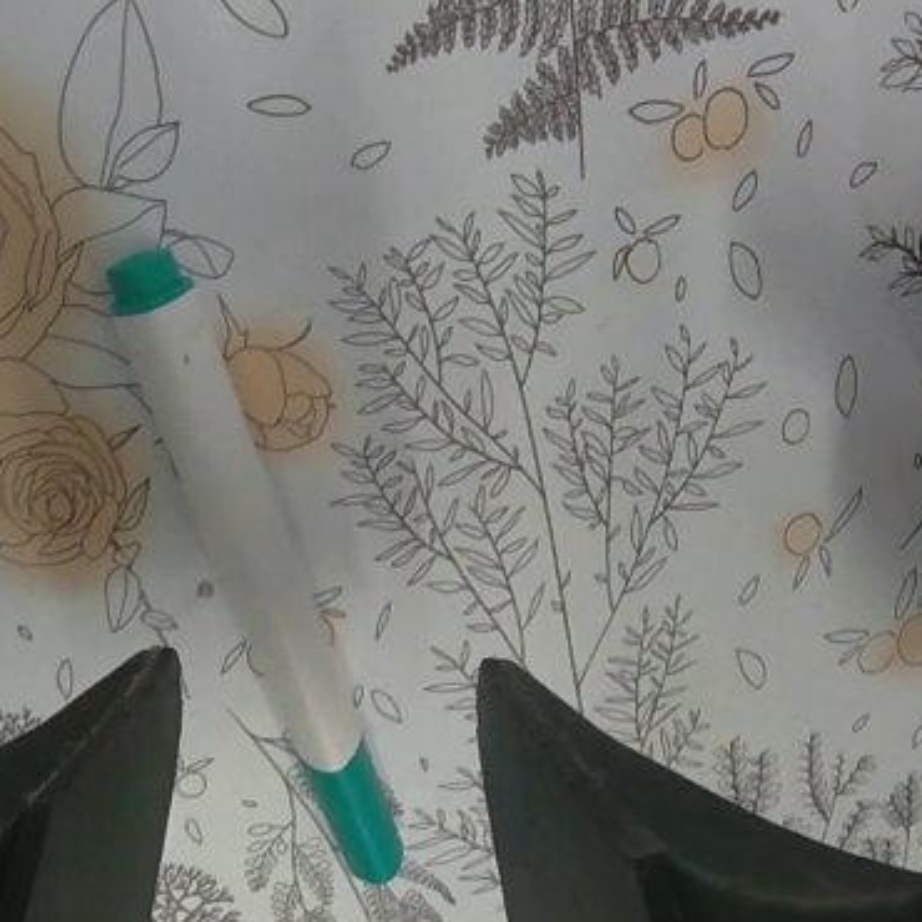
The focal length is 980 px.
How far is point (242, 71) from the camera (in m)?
0.139
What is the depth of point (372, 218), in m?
0.150
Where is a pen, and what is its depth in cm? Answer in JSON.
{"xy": [163, 322], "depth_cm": 14.2}
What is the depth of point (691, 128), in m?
0.153
